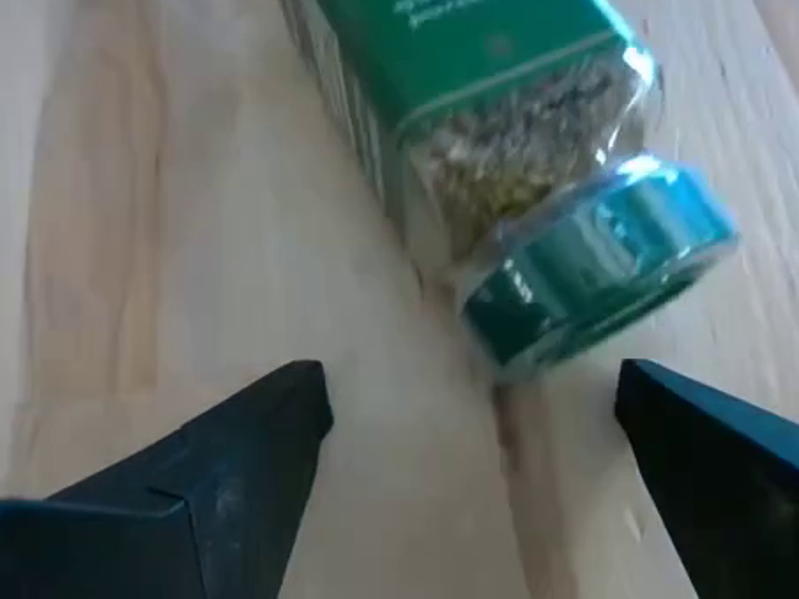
**Question:** Looking from the camera, where would a wedge on the green-lidded jar @ x=487, y=69 stop it from drifting sideways into the green lid @ x=635, y=230, left or right?
**Answer:** right

**Question:** When the green-lidded jar @ x=487, y=69 is pulled away from the green lid @ x=635, y=230, which side of the green-lidded jar @ x=487, y=69 goes first, left or right?
**Answer:** left

